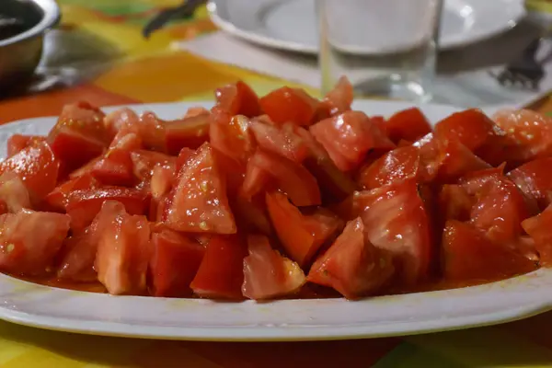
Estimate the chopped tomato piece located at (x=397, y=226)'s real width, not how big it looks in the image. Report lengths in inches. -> 1.1 inches
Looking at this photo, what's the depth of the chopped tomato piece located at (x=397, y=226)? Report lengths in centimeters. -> 44.5 centimeters
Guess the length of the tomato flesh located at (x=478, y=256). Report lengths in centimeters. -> 4.1 centimeters
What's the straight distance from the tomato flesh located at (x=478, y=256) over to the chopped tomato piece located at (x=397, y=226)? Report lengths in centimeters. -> 3.8 centimeters
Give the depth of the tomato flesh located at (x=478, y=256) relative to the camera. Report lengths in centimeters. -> 44.3 centimeters
